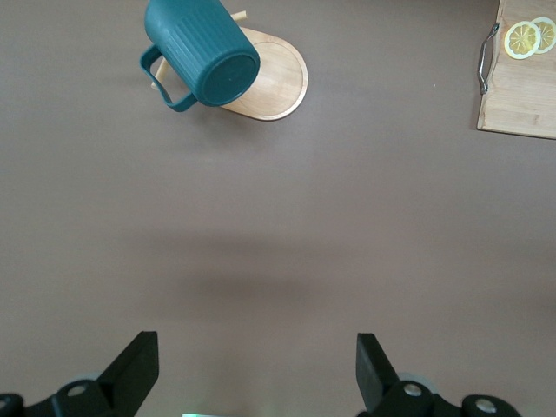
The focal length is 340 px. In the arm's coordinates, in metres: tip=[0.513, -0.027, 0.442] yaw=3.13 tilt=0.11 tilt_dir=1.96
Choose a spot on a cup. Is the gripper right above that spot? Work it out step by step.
Cup: at (205, 47)
Spot straight below the gripper: (264, 200)
Offset right in the picture ≈ -0.050 m
Offset up in the picture ≈ 0.188 m
Picture right, in the arm's axes = (cos(yaw), sin(yaw)) = (cos(3.13), sin(3.13)) = (-1.000, 0.012)
Picture up, in the arm's axes = (-sin(yaw), cos(yaw)) = (-0.012, -1.000)
Move = offset right · picture right + offset up · picture up = -0.050 · (-1.000, 0.012) + 0.188 · (-0.012, -1.000) = (0.048, -0.189) m
Target = tip + move = (0.513, -0.027) + (0.048, -0.189) = (0.561, -0.216) m
Length of the move = √(0.048² + (-0.189)²) = 0.195 m
Lined up (within 0.02 m)? 0.195 ≥ 0.02, so no
